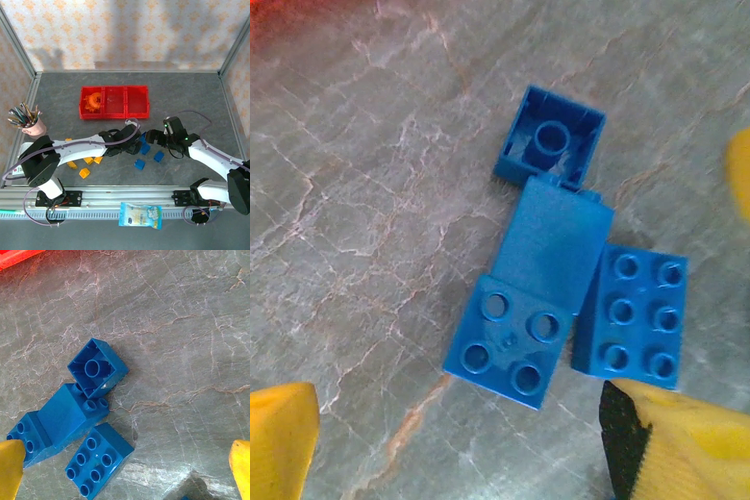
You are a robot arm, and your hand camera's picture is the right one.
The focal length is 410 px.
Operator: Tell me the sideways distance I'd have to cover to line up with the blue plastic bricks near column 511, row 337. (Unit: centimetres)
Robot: Estimate: 1.7 cm right.
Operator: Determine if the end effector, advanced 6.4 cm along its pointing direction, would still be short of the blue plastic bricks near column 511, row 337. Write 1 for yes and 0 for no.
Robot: 0
